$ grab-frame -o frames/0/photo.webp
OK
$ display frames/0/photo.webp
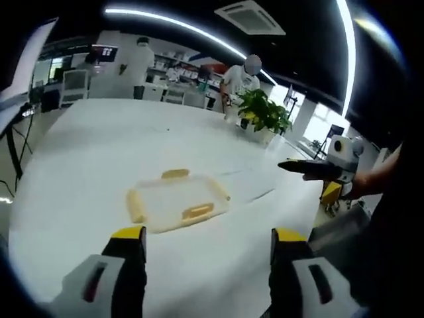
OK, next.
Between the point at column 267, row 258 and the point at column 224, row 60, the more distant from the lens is the point at column 224, row 60.
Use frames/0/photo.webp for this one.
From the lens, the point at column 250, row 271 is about 17 centimeters away.
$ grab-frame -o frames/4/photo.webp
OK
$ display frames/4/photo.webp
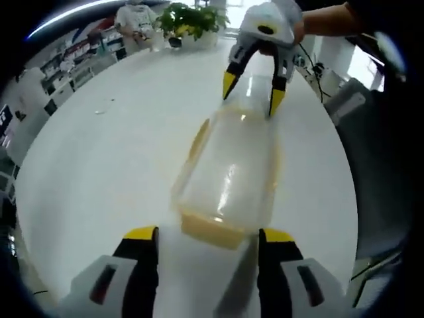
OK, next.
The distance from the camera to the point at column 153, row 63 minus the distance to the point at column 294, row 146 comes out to 25 centimeters.
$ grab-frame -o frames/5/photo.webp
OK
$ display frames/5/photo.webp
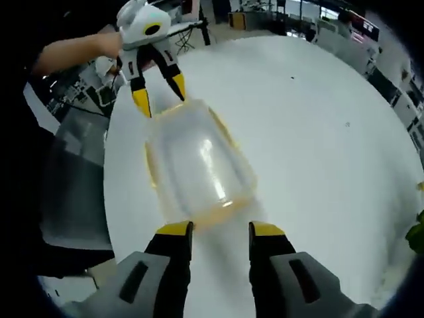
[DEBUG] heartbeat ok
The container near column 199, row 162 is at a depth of 24 centimeters.
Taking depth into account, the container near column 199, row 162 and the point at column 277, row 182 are 14 centimeters apart.
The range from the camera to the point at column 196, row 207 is 21 centimeters.
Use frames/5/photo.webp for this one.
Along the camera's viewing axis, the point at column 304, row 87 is 30 centimeters out.
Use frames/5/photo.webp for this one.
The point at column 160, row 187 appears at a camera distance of 24 centimeters.
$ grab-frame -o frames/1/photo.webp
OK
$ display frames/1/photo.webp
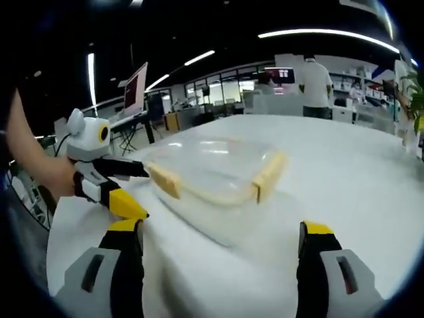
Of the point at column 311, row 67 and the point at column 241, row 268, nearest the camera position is the point at column 241, row 268.
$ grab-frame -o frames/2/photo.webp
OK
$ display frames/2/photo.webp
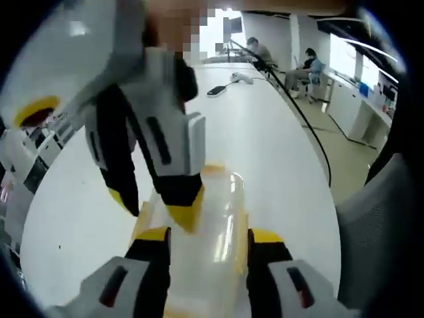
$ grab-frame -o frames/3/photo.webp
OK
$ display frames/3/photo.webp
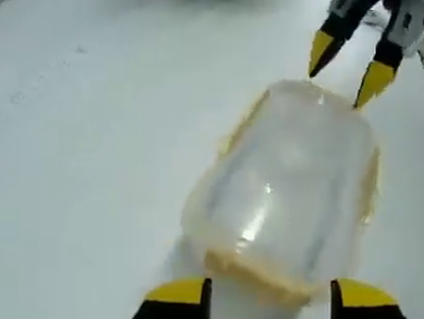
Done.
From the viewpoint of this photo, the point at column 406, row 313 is 17 centimeters away.
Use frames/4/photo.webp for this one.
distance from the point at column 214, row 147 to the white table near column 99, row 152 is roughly 20 centimeters
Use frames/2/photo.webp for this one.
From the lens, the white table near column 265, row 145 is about 30 centimeters away.
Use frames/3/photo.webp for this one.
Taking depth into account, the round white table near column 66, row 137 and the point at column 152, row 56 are 17 centimeters apart.
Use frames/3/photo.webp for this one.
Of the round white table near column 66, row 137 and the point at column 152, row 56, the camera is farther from the point at column 152, row 56.
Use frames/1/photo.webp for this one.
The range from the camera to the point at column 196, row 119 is 491 centimeters.
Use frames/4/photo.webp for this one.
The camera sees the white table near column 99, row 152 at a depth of 19 centimeters.
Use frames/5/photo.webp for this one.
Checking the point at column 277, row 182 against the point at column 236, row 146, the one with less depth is the point at column 277, row 182.
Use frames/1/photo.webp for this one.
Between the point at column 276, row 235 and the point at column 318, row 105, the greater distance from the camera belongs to the point at column 318, row 105.
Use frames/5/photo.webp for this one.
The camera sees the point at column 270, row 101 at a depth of 29 centimeters.
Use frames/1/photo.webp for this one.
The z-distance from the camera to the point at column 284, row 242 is 11 centimeters.
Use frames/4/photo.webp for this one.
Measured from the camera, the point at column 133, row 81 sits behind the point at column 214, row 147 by 16 centimeters.
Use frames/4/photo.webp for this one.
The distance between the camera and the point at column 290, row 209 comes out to 15 centimeters.
